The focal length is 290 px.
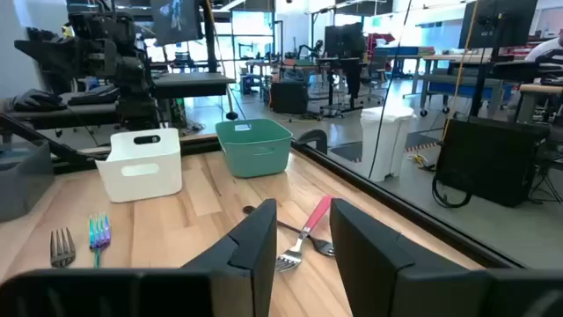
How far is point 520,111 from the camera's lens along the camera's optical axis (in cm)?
221.7

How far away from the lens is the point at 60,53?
46.7 centimetres

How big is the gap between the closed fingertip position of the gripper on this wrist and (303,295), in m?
0.231

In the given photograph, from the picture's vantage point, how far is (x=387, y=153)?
241.8 centimetres

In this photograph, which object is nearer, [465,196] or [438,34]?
[465,196]

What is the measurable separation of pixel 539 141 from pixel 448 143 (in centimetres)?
53.6

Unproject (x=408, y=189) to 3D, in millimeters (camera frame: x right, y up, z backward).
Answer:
(1061, -241, -2330)

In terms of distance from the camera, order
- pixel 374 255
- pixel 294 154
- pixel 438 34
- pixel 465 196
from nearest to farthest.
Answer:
pixel 374 255 → pixel 294 154 → pixel 465 196 → pixel 438 34

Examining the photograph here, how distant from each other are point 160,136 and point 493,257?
61.9cm

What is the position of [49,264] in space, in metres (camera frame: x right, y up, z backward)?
(-0.287, -0.130, -0.352)

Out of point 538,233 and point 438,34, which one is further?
point 438,34

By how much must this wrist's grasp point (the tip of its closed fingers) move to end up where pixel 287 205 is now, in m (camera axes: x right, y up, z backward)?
(0.003, -0.058, -0.374)

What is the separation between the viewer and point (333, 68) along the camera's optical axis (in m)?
4.499

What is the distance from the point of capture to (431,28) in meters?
4.503

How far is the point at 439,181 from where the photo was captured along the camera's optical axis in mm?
2323

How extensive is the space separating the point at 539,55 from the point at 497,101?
82.0 cm

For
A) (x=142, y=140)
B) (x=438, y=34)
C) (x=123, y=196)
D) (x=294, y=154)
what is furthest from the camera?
(x=438, y=34)

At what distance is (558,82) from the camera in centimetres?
203.9

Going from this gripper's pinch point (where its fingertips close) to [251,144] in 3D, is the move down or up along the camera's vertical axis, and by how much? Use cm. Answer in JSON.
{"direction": "up", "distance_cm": 4.8}

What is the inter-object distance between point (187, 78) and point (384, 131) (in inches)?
67.11

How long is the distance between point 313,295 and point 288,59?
4.964 m

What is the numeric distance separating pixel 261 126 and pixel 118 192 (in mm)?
379

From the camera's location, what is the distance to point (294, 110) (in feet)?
15.965

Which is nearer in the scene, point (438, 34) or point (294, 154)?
point (294, 154)

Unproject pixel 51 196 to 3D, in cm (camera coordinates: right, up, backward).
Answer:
(-42.1, -6.7, -52.1)

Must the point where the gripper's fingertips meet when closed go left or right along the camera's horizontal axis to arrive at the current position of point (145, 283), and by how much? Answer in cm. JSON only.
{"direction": "left", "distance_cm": 2.6}

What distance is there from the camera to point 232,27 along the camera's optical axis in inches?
191.53
